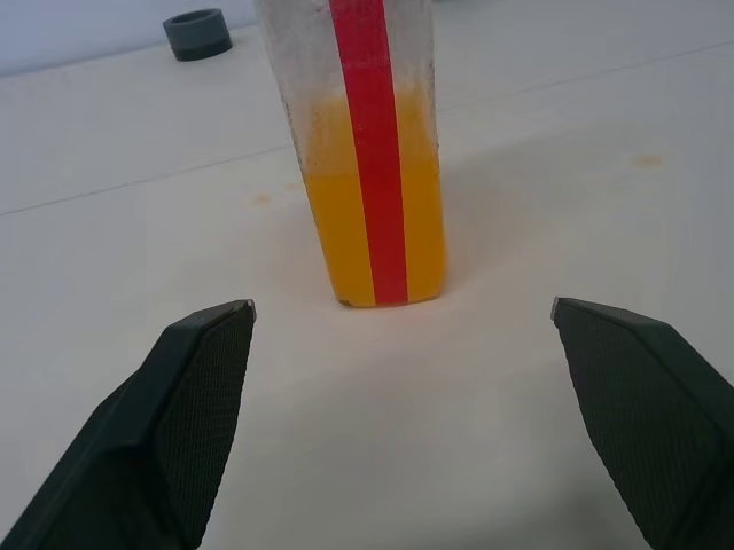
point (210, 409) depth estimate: 7.5 cm
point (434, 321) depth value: 15.9 cm
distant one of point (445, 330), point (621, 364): point (445, 330)
